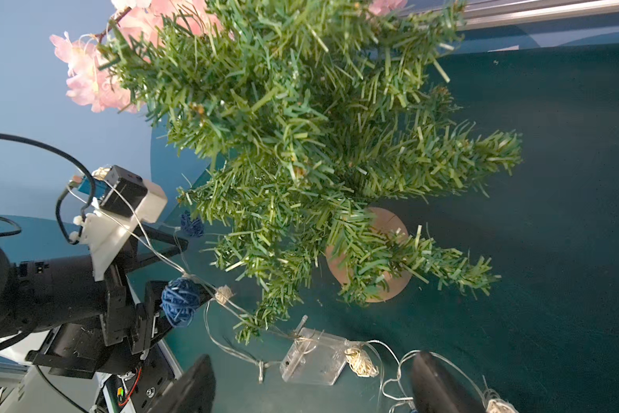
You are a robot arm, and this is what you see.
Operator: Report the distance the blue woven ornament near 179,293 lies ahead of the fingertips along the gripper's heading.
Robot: 151 mm
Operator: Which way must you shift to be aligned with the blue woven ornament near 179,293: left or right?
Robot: left
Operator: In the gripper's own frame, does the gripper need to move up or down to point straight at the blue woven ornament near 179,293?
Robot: down
